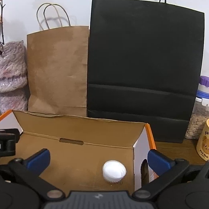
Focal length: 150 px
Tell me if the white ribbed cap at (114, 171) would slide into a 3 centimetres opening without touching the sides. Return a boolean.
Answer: False
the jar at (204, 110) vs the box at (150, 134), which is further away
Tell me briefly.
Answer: The jar lies farther out.
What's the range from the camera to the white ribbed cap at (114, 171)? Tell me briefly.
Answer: Roughly 25.0 centimetres from the viewpoint.
